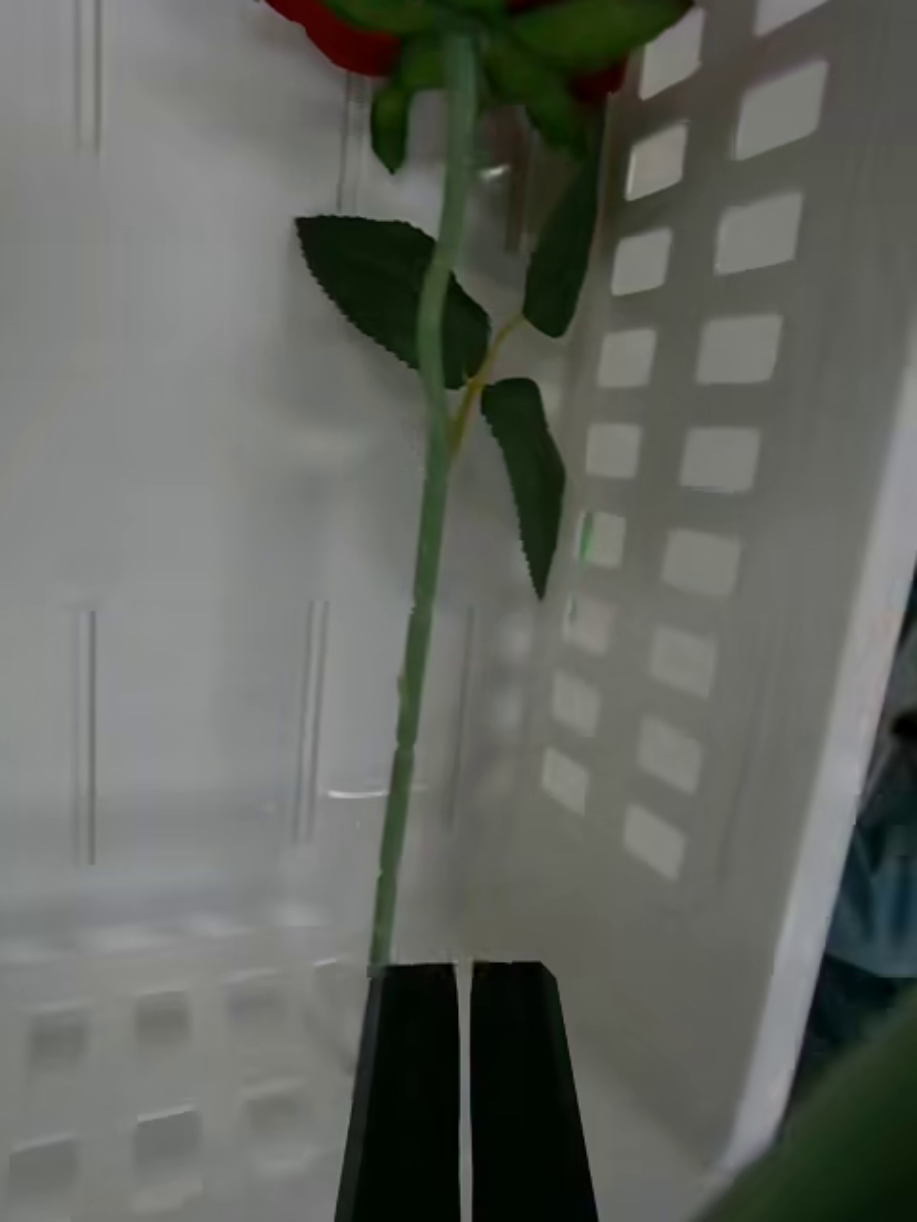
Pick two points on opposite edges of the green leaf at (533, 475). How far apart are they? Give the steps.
Physical size ≈ 5.0 cm
Edges: (505, 380), (555, 550)
Apparent size = √((555 − 505)² + (550 − 380)²) = 177 px
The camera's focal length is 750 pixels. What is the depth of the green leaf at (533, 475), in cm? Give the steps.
Depth = focal length × physical size ÷ apparent size = 750 × 5.0 ÷ 177 = 21.2 cm
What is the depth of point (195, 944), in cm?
22.0
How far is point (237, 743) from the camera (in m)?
0.211
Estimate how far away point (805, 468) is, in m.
0.154
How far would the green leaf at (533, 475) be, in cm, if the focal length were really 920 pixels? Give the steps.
Depth = focal length × physical size ÷ apparent size = 920 × 5.0 ÷ 177 = 26.0 cm
